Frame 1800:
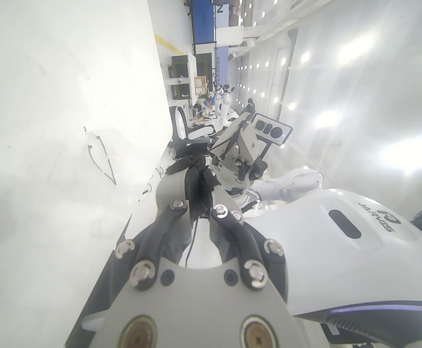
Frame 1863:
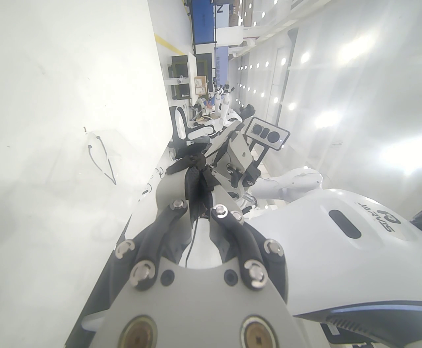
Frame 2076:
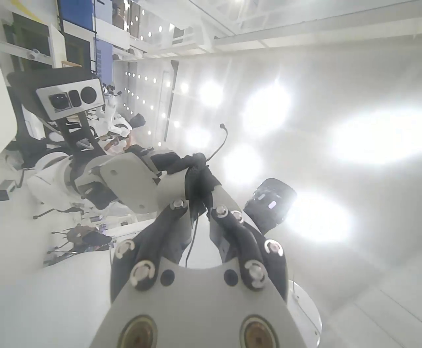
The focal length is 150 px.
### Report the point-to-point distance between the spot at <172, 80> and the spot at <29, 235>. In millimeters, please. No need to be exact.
approximately 5737 mm

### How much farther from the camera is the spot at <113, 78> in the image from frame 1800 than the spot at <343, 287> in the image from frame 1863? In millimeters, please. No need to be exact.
53 mm

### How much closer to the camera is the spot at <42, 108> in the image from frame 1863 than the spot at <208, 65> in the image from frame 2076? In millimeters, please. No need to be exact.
4509 mm

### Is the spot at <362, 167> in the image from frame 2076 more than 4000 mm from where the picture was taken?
no

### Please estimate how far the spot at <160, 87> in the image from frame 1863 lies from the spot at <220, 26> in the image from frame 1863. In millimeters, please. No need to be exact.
approximately 5638 mm

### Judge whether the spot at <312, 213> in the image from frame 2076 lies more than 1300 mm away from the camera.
yes

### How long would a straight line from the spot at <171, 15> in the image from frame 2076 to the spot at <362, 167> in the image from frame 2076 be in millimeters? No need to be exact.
approximately 5795 mm

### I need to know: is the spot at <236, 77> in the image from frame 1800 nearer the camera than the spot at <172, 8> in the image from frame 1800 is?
no

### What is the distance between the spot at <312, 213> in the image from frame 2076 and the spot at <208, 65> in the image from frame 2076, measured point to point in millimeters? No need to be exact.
approximately 5044 mm

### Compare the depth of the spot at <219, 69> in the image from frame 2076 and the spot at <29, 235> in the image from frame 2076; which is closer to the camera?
the spot at <29, 235> in the image from frame 2076

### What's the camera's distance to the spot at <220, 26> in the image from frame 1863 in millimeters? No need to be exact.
approximately 4425 mm

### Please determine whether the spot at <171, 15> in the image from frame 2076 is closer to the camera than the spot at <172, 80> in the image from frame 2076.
yes

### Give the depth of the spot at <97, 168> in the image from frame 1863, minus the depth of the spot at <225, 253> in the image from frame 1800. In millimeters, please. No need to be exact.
179 mm

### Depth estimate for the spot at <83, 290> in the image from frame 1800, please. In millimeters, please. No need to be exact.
approximately 225 mm

